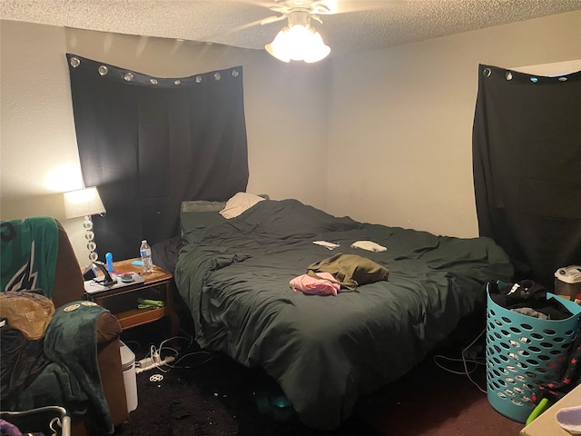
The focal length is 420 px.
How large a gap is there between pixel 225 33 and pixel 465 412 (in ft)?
8.99

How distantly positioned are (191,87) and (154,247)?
1281 mm

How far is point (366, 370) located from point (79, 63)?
2607 mm

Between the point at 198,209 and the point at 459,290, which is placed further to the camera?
the point at 198,209

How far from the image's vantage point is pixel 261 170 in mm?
3857

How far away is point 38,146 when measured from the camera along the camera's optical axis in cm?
272

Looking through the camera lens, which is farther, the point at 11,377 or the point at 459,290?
the point at 459,290

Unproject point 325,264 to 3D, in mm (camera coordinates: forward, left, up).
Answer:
(2354, -196, -262)

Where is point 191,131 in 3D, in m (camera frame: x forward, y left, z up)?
(3.35, 0.79, 0.69)

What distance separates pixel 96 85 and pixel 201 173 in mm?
982

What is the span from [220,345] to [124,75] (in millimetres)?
2023

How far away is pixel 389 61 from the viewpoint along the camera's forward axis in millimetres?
3607

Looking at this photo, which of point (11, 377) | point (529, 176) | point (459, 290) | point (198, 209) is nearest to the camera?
point (11, 377)

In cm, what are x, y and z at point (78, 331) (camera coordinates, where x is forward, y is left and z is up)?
(184, 93, -50)

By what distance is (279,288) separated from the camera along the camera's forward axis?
211 cm

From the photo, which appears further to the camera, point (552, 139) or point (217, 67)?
point (217, 67)

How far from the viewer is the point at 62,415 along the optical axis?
1.60 metres

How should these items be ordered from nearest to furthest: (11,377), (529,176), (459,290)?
(11,377), (459,290), (529,176)

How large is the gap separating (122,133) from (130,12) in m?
0.90

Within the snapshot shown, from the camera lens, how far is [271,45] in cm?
233

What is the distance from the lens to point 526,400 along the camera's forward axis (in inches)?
78.3

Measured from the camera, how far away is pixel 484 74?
294 centimetres

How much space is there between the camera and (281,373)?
1.78 m
